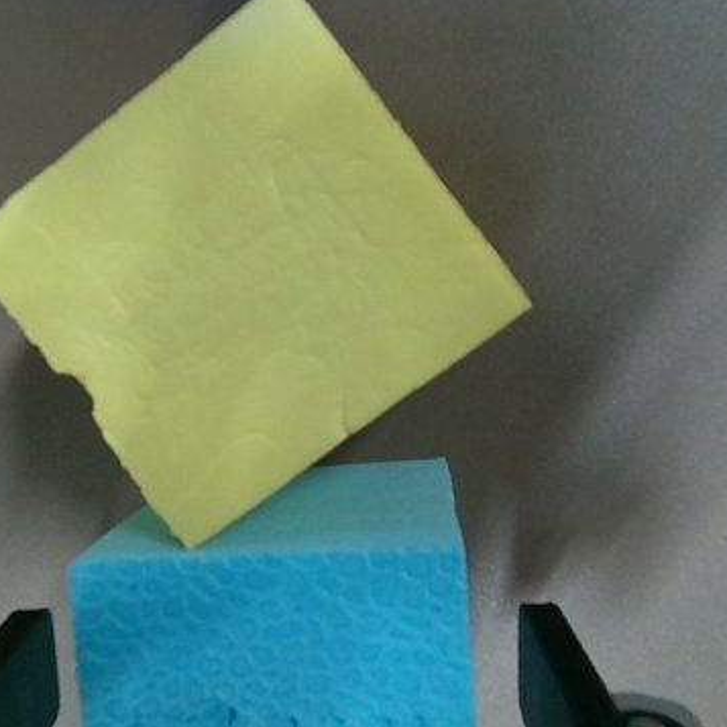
estimated width of the yellow block near (x=243, y=261) - 5.8 cm
